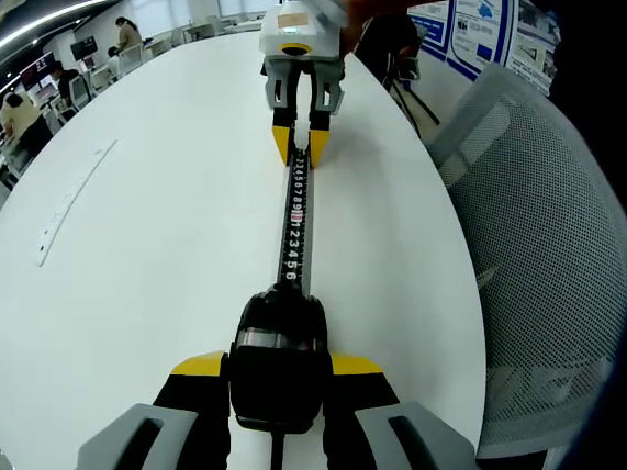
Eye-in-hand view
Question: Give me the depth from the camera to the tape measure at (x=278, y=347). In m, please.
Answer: About 0.085 metres.

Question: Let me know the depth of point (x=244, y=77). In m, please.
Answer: About 0.474 metres.

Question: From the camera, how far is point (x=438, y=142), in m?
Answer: About 0.317 metres.

